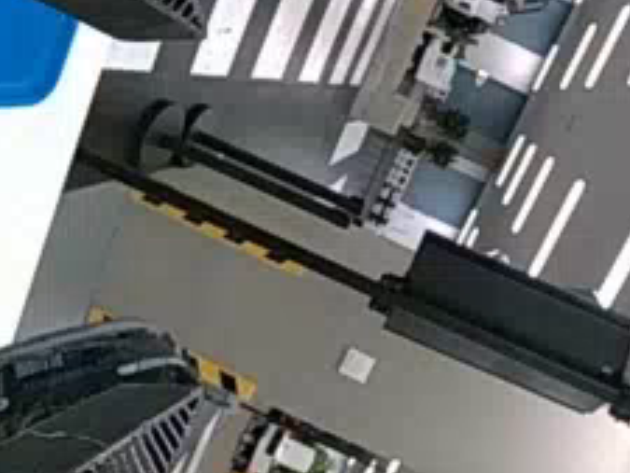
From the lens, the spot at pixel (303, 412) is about 2.66 metres away.
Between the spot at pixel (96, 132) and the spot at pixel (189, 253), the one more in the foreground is the spot at pixel (96, 132).
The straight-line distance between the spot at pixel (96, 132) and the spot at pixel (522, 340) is 1.57 metres.
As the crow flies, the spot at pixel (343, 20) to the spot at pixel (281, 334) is 2.71 metres.
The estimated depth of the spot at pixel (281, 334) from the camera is 2.61 metres.
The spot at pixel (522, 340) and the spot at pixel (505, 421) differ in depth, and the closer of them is the spot at pixel (522, 340).
